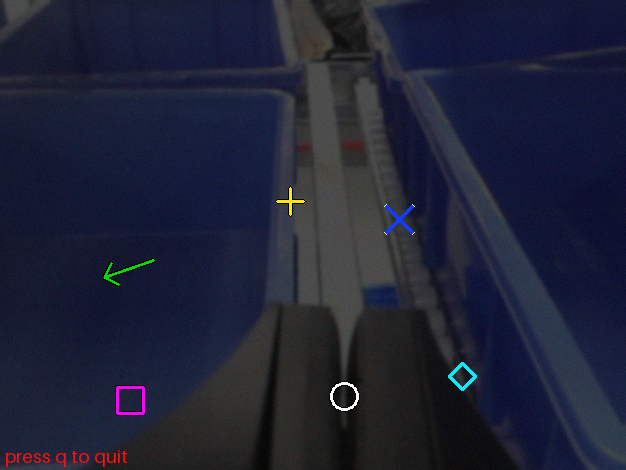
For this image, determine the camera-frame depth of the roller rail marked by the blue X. approximately 69.5 cm
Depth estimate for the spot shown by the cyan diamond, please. approximately 48.5 cm
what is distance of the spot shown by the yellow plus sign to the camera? approximately 41.9 cm
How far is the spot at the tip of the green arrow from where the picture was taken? approximately 58.2 cm
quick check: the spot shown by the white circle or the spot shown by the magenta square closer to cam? the spot shown by the white circle
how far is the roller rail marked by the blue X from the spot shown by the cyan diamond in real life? approximately 24.8 cm
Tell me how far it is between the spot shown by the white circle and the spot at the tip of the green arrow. approximately 52.7 cm
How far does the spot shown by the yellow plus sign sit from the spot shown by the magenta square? approximately 19.5 cm
